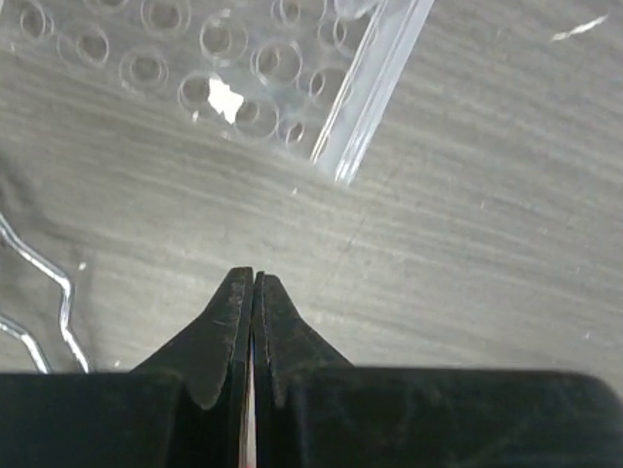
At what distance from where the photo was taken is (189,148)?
0.21 m

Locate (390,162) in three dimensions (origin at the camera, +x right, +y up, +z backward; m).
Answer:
(0.032, 0.029, -0.230)

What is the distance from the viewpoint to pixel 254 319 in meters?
0.11

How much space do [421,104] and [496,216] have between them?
0.06m

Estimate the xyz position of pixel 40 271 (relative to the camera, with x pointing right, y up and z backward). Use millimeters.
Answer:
(-105, -15, -205)

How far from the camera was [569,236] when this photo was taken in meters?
0.27

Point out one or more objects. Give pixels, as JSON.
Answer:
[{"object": "clear rack", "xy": [159, 19]}]

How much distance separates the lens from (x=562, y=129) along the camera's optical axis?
246 mm

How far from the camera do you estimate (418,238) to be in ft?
0.80

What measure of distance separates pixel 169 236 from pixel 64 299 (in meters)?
0.05

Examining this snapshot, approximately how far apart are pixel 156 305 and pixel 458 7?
16.7 centimetres

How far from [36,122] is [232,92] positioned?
72 millimetres

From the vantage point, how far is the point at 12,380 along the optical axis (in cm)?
3.3

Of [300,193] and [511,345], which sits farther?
[511,345]

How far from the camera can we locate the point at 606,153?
255 millimetres

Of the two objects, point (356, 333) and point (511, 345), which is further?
point (511, 345)

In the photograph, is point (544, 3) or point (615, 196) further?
point (615, 196)

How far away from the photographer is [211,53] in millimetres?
197
